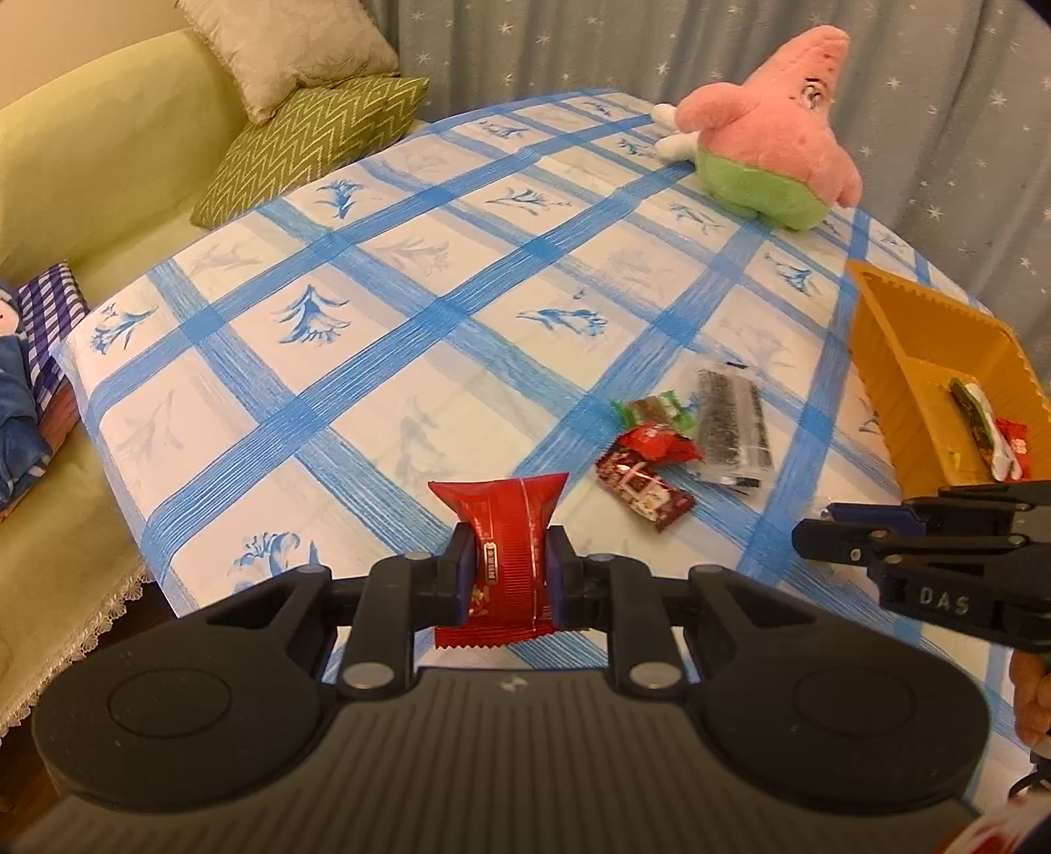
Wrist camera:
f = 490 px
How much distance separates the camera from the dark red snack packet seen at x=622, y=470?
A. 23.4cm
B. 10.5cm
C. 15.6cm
A
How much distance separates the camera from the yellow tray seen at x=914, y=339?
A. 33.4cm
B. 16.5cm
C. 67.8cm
A
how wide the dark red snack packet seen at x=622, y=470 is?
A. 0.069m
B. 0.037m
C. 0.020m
C
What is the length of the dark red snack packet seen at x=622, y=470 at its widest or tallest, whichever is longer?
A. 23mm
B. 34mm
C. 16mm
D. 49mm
D
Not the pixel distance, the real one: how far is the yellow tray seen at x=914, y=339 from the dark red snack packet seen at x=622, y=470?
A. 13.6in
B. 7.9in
A
